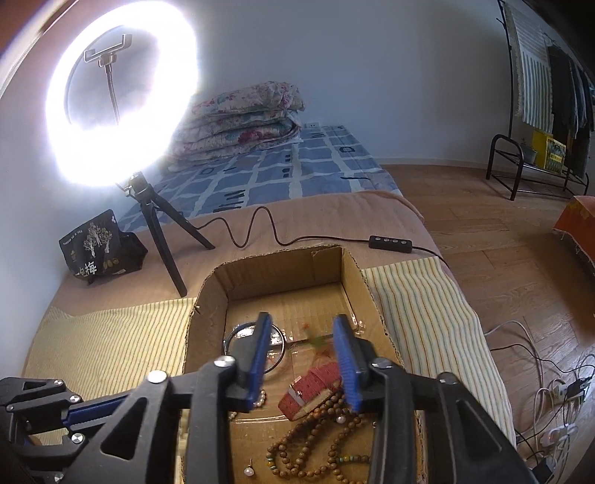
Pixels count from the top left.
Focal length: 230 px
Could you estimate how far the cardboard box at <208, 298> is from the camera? 9.7 inches.
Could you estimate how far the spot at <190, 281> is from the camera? 14.1 inches.
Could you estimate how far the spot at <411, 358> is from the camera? 8.1 inches.
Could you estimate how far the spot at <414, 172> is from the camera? 51.9 inches.
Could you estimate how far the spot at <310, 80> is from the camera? 43.4 inches.
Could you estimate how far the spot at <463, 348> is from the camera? 7.8 inches.
